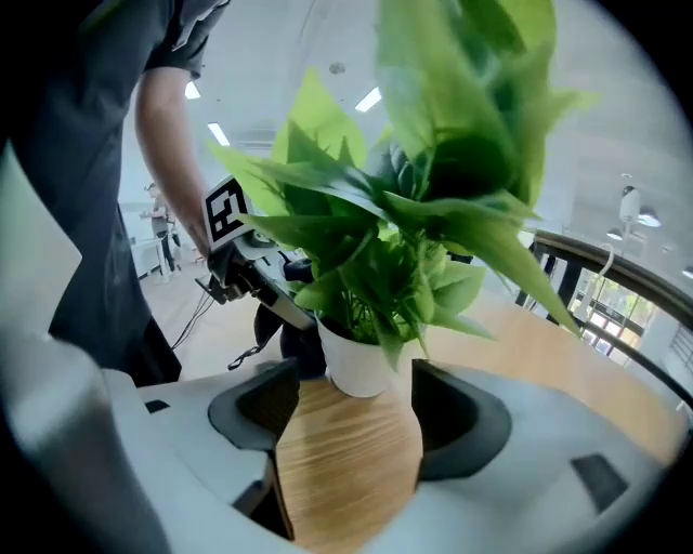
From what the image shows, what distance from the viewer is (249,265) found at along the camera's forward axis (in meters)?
0.157

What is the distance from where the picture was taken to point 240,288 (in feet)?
0.576

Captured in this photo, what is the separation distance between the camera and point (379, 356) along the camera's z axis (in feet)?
0.480

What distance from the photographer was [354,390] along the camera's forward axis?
18.8cm

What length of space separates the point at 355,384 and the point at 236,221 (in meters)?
0.227

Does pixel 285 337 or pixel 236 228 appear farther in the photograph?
pixel 285 337

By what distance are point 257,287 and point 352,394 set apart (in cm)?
18.8

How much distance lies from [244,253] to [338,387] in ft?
0.707

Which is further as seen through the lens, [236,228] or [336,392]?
[336,392]

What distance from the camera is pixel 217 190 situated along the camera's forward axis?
137 mm

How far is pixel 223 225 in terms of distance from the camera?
0.140 meters

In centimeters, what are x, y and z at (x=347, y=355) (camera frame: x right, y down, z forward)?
(-0.1, 7.7, 15.4)

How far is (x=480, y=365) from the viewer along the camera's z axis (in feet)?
0.772

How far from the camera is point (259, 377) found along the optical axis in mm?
79

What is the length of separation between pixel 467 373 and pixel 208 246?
253 mm

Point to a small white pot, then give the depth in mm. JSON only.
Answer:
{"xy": [357, 363], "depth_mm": 155}

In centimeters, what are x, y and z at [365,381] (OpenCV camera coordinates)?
(2.0, 12.2, 17.2)
